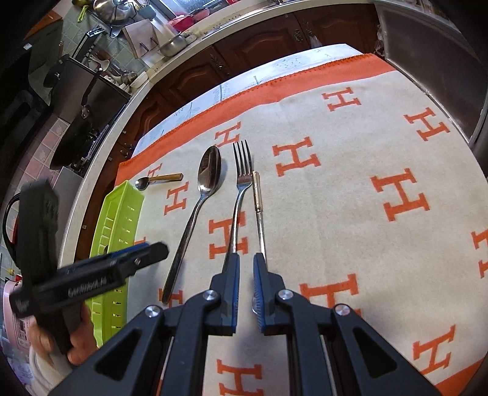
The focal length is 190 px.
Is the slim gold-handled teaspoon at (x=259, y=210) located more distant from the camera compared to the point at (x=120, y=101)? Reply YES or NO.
NO
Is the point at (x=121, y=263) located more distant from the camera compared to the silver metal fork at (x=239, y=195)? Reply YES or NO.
NO
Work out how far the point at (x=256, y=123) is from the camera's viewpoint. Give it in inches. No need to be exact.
Around 10 inches
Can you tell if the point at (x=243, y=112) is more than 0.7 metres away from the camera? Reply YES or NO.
NO
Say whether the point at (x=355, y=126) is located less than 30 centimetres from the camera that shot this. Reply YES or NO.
YES
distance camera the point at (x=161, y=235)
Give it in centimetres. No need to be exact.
Around 25 centimetres
